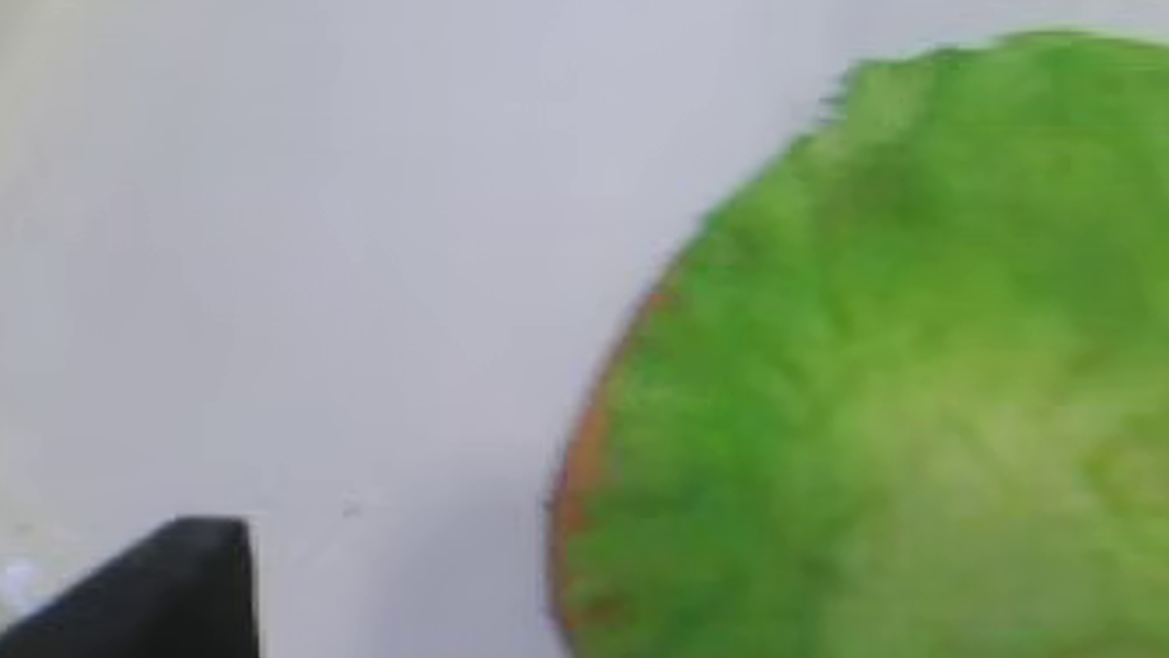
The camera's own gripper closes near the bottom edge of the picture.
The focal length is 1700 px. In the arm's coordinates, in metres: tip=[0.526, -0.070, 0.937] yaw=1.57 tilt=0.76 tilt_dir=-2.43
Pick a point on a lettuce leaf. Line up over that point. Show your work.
Lettuce leaf: at (1072, 547)
Where the gripper would land: (1098, 632)
Offset right in the image ≈ -0.003 m
Offset up in the image ≈ 0.009 m
Image right, in the arm's axes = (cos(yaw), sin(yaw)) = (cos(1.57), sin(1.57)) = (0.001, 1.000)
Image up, in the arm's axes = (-sin(yaw), cos(yaw)) = (-1.000, 0.001)
Move = offset right × image right + offset up × image up = -0.003 × (0.001, 1.000) + 0.009 × (-1.000, 0.001) = (-0.009, -0.003) m
Target = tip + move = (0.526, -0.070) + (-0.009, -0.003) = (0.517, -0.073) m
Length of the move = √((-0.009)² + (-0.003)²) = 0.009 m
Lined up already (within 0.02 m)? 0.009 < 0.02, so yes
